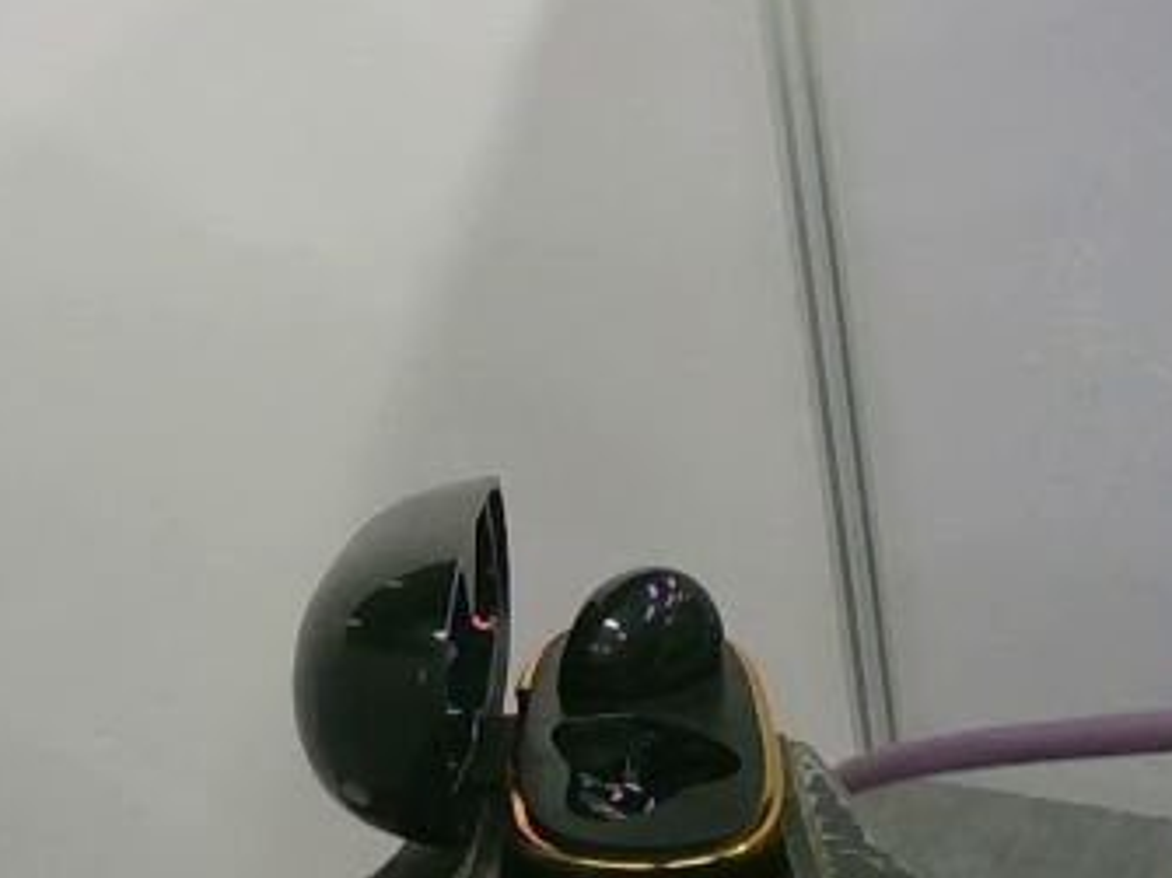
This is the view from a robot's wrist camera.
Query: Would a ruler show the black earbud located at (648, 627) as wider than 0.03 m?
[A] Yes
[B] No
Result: [B] No
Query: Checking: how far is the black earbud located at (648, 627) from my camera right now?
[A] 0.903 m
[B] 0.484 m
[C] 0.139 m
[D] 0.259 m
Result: [C] 0.139 m
